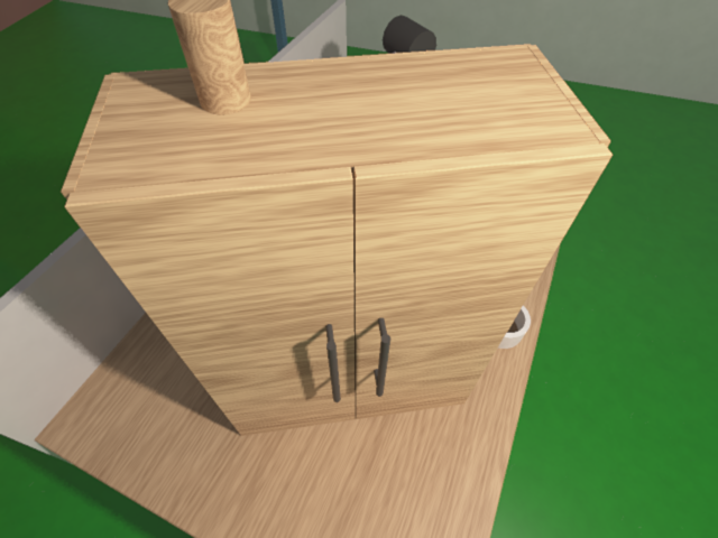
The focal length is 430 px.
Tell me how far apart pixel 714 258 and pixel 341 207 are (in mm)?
2117

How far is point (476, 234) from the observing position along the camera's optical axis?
394mm

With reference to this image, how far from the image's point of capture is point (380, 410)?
76.2 cm

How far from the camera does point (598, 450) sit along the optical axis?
53.57 inches

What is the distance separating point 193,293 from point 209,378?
0.197 meters

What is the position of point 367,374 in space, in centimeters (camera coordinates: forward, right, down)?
(62.2, 1.2, 15.3)

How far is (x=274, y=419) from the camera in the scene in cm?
71.9

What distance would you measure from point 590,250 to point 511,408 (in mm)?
1307

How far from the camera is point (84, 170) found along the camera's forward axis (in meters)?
0.322

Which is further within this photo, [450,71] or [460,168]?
[450,71]

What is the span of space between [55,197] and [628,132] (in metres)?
2.927

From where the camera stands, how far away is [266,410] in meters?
0.680

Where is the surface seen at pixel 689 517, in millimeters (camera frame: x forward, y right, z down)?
(1252, 961, 723)

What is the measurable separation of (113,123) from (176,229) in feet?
0.363

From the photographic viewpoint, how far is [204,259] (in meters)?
0.367

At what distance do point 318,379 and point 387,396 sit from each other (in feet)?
0.500

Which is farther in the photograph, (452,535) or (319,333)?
(452,535)

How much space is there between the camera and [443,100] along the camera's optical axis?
378 millimetres

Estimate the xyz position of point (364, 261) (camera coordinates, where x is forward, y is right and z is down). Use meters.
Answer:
(0.402, 0.005, -0.007)

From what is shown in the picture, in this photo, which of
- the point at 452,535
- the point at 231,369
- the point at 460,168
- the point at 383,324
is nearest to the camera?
the point at 460,168

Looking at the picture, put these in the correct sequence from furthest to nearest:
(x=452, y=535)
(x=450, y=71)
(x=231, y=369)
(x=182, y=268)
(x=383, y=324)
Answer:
(x=452, y=535)
(x=231, y=369)
(x=383, y=324)
(x=450, y=71)
(x=182, y=268)

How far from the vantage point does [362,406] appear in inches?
28.69

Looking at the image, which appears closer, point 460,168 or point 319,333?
point 460,168
